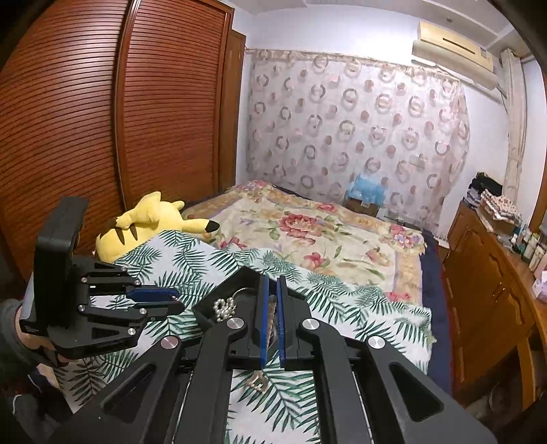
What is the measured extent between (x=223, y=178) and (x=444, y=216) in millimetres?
2099

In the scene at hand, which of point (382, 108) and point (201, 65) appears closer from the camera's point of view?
point (201, 65)

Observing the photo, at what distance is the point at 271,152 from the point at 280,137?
0.197m

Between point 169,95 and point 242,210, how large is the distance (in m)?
0.814

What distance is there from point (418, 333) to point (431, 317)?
1.775 ft

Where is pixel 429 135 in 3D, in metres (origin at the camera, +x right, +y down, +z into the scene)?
(1.419, -0.859, 1.358)

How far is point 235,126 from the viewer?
2.180 m

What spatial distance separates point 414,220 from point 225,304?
2.037 metres

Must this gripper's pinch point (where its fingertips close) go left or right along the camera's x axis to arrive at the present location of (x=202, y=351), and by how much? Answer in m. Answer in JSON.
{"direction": "left", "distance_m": 0.025}

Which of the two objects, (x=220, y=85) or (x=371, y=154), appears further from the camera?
(x=371, y=154)

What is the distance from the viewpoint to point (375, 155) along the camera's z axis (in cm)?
174.4

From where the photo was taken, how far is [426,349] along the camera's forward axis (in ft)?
0.865

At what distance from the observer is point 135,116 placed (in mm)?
735

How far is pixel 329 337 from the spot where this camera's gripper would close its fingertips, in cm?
6.4

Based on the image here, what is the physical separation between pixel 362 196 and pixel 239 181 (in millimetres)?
1506

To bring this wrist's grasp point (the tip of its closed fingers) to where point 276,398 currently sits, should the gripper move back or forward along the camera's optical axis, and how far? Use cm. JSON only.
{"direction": "forward", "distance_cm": 9.1}

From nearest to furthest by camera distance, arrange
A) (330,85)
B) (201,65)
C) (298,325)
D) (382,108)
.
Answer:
(298,325) < (201,65) < (382,108) < (330,85)

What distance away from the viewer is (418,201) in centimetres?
165.2

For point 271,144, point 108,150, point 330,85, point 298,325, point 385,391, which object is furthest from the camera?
point 271,144

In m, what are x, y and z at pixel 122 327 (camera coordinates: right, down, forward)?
(-0.128, 0.082, 0.132)

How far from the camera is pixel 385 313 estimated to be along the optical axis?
48.0 cm

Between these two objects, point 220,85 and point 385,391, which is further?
point 220,85

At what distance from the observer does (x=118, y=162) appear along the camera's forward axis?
0.754m

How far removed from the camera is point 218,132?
51.07 inches

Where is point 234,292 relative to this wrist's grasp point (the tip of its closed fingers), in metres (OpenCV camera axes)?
(-0.070, 0.076, 0.239)

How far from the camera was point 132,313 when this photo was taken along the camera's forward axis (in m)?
0.150

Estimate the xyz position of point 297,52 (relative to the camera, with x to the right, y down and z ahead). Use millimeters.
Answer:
(253, -1823, 1569)
